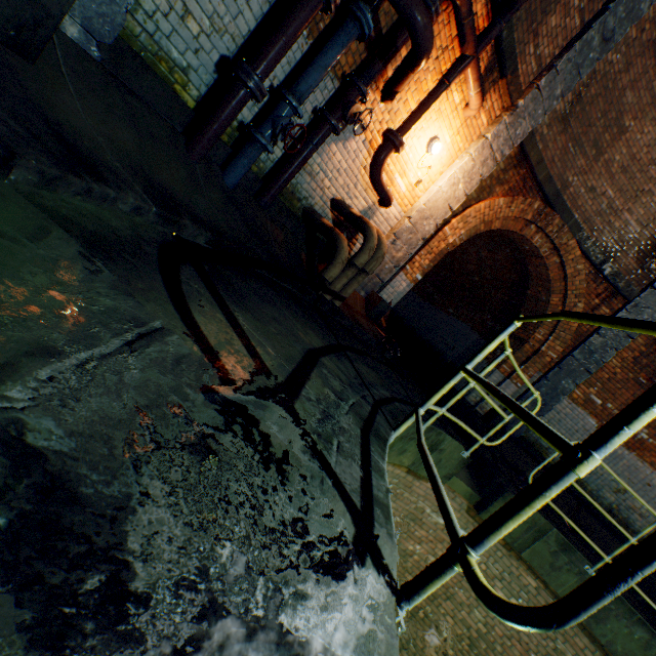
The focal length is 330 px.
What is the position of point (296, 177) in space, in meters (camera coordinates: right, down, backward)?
(-0.45, -2.16, -4.71)

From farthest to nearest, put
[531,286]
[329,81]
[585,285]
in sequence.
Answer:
[531,286] → [585,285] → [329,81]

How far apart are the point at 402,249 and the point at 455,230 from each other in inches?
50.5

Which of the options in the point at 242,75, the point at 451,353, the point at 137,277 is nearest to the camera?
the point at 137,277

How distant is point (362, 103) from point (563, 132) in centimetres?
501

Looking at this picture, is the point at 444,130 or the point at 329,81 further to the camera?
the point at 444,130

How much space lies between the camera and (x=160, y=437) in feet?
2.99

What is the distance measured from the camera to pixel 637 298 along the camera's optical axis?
7.58 m

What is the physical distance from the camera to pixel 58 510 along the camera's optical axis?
29.6 inches

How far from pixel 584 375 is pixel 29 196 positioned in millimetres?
9981

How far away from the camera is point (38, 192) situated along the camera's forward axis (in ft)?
4.27

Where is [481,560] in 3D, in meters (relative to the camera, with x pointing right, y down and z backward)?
(2.65, 4.02, -5.68)

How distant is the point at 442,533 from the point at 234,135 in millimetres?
6773

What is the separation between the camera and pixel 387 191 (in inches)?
209

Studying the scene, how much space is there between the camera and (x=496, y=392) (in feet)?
4.99

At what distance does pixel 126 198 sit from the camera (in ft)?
5.58

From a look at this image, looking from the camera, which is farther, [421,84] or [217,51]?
[421,84]

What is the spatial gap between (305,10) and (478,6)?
10.7 feet

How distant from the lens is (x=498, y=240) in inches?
407

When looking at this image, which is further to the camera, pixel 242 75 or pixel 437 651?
pixel 437 651

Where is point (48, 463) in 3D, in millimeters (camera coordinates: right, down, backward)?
(-621, 302, -729)

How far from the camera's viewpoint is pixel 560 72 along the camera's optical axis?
18.7 feet

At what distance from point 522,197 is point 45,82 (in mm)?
7704
